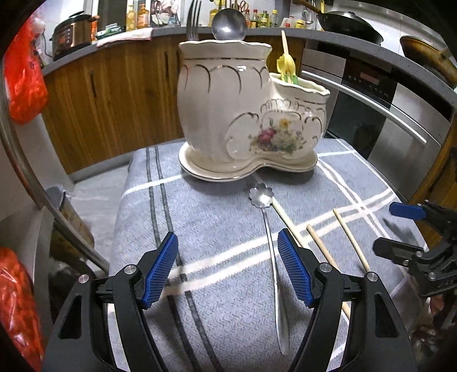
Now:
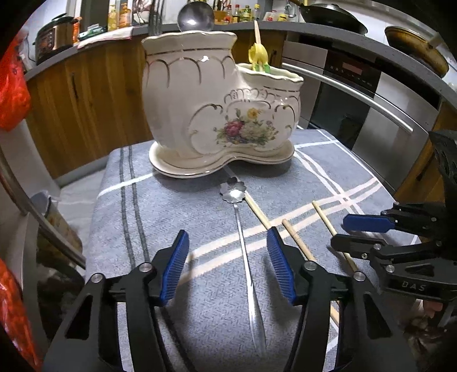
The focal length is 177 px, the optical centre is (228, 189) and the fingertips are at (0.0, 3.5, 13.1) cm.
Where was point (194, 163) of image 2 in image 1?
[225, 167]
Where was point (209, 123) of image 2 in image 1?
[245, 130]
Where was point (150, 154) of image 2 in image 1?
[180, 156]
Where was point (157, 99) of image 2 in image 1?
[195, 103]
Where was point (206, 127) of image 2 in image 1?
[241, 134]
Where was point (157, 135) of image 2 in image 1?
[191, 138]
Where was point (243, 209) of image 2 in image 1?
[271, 214]
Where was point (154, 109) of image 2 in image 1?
[191, 113]
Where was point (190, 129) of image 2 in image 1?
[227, 135]
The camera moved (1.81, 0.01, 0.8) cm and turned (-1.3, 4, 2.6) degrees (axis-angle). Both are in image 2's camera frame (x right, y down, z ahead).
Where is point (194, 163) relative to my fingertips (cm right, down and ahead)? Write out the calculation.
In image 1: (225, 167)
Lens distortion: too large to triangulate
Depth by eye: about 17.8 cm
Right of the camera: about -3.6 cm
Down from the camera: about -2.7 cm
Offset = (right, down, depth) - fingertips = (-3.6, -2.7, 17.8) - (0.0, 3.5, 13.1) = (-3.6, -6.2, 4.7) cm
Would closing now pinch that exact spot? no
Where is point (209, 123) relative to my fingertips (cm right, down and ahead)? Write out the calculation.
In image 1: (245, 130)
Lens distortion: small
With the camera's turn undone = (245, 130) rotated by (1.3, -4, -2.6) degrees = (230, 125)
Disparity in x = 230 - 209 = 21 px
Pixels from centre = 230 - 228 = 2 px
Depth = (focal length * move right - pixels from centre * move ahead) / disparity = (177 * 1.81 - 2 * 0.8) / 21 = (320.37 - 1.6) / 21 = 318.77 / 21 = 15.2 cm
Right of the camera: about -1.8 cm
Down from the camera: about -6.0 cm
Offset = (right, down, depth) - fingertips = (-1.8, -6.0, 15.2) - (0.0, 3.5, 13.1) = (-1.8, -9.5, 2.1) cm
Would closing now pinch that exact spot? no
